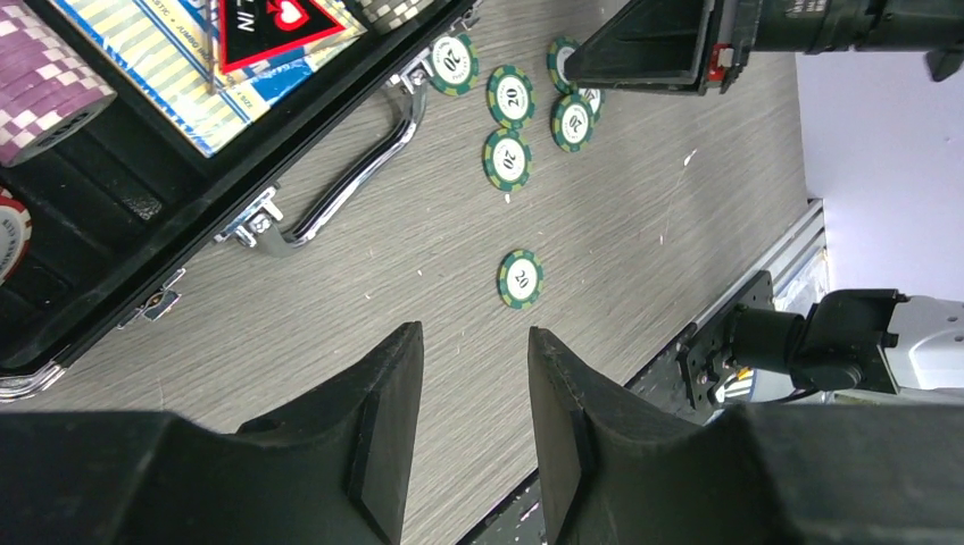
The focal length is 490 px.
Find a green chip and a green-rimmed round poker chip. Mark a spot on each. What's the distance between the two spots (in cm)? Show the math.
Green chip: at (520, 271), depth ≈ 32.9 cm
Green-rimmed round poker chip: at (573, 119), depth ≈ 34.8 cm
Offset in the image plane ≈ 11.5 cm
Depth offset = 34.8 − 32.9 = 1.9 cm
Distance = √(offset in the image plane² + depth offset²) = √(11.5² + 1.9²) = 11.7 cm
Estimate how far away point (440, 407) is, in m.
0.299
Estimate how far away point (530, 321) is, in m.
0.342
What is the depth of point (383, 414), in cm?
8.8
